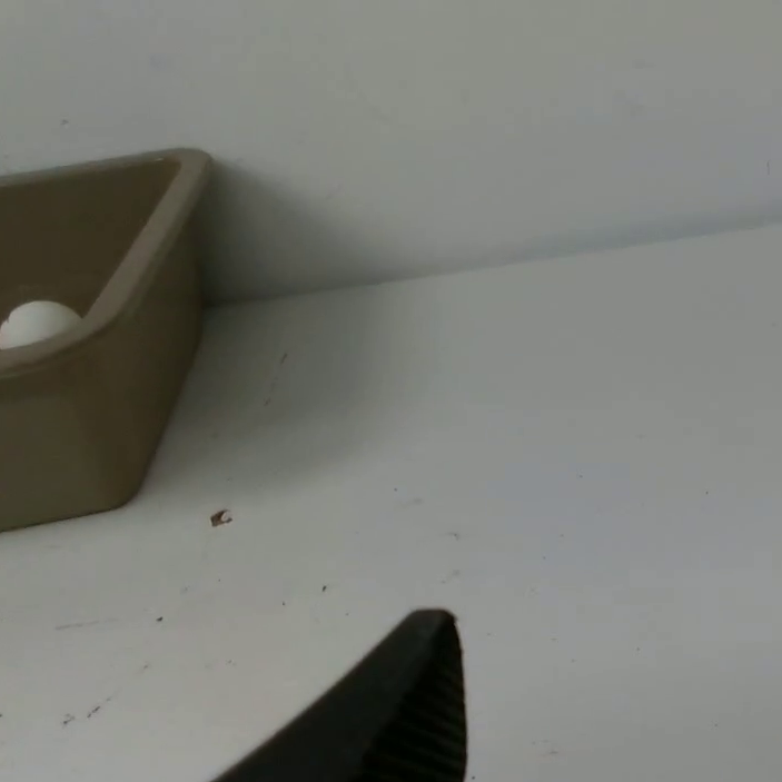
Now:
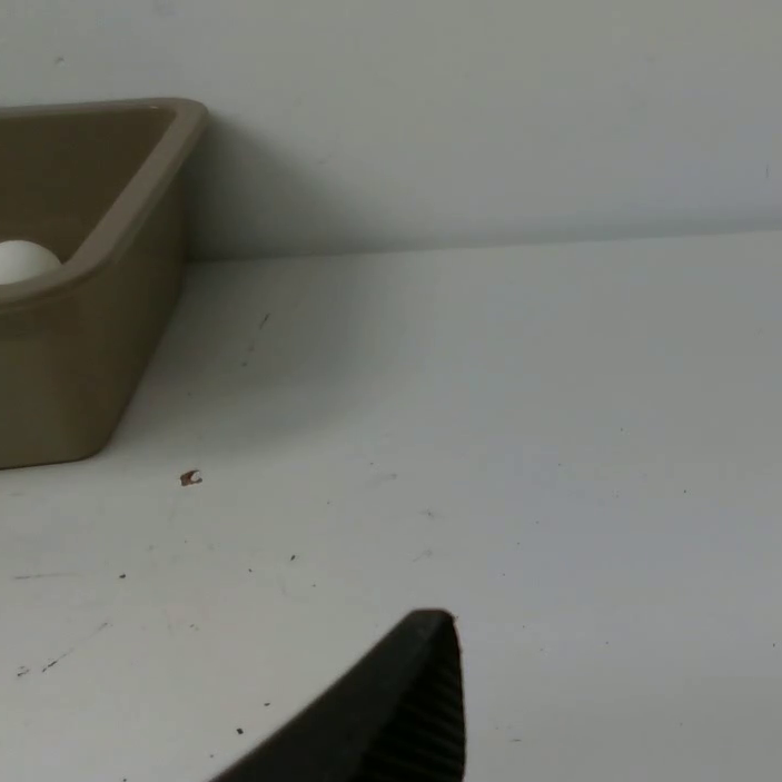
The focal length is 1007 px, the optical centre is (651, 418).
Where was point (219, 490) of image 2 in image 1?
[248, 527]
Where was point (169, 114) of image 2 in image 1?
[174, 164]
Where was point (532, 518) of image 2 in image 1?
[554, 531]
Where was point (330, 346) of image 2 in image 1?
[349, 377]
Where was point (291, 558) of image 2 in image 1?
[322, 589]
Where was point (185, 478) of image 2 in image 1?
[215, 519]
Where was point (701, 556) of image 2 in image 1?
[724, 555]
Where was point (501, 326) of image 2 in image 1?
[513, 343]
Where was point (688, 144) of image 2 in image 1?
[685, 146]
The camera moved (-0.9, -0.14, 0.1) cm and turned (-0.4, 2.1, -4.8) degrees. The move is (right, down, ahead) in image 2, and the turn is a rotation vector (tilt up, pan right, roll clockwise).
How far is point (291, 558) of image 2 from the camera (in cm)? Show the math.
Same point in image 1: (322, 589)
Lens distortion: small
With the camera's turn undone = (322, 589) rotated by (0.4, -2.1, 4.8) degrees = (268, 554)
Parallax in x = 268 - 291 = -23 px
Pixels from centre = 268 - 651 = -383 px
Depth = (focal length * move right - pixels from centre * move ahead) / parallax = (1007 * (-0.9) - (-383) * 0.1) / (-23) = (-906.3 - (-38.3)) / (-23) = -868 / (-23) = 37.7 cm
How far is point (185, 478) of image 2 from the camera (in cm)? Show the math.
Same point in image 1: (215, 519)
Lens distortion: small
With the camera's turn undone = (215, 519) rotated by (0.4, -2.1, 4.8) degrees = (164, 475)
Parallax in x = 164 - 185 = -21 px
Pixels from centre = 164 - 651 = -487 px
Depth = (focal length * move right - pixels from centre * move ahead) / parallax = (1007 * (-0.9) - (-487) * 0.1) / (-21) = (-906.3 - (-48.7)) / (-21) = -857.6 / (-21) = 40.8 cm
